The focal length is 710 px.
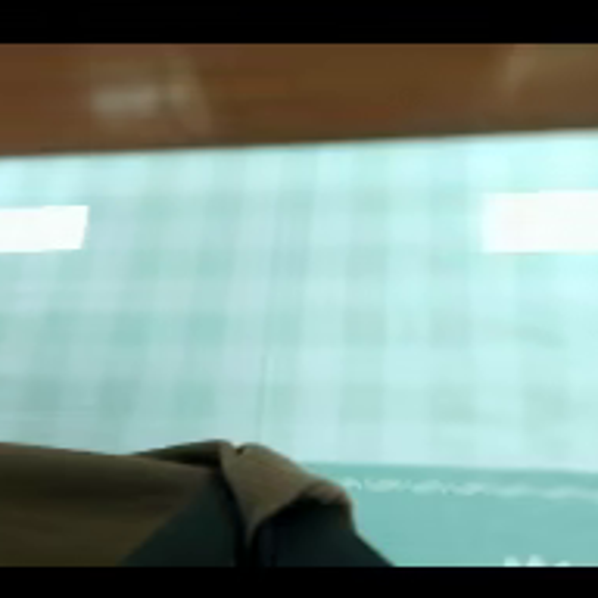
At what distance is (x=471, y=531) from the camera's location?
595 millimetres

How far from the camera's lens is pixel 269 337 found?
71.3cm

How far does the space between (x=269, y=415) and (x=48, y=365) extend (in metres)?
0.24

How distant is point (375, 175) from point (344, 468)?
0.33m

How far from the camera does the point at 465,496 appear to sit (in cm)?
61.1

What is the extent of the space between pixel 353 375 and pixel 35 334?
1.112ft

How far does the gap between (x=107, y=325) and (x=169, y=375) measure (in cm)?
9.4

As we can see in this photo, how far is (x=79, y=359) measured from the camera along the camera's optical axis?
28.37 inches

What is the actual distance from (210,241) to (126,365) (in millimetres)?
165

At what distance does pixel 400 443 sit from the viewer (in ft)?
2.11

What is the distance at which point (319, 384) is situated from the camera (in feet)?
2.23

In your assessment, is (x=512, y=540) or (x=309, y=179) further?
(x=309, y=179)

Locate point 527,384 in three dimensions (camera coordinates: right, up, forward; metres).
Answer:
(0.206, -0.078, 0.661)

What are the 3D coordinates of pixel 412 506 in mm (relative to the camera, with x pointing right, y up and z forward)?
(97, -178, 610)

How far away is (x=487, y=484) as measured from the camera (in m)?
0.61

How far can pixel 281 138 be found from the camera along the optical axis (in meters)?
0.84

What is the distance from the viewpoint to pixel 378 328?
704 millimetres

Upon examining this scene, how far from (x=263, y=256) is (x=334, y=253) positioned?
0.07 meters

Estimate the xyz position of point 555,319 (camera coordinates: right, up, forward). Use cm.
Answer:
(24.0, -2.0, 69.1)
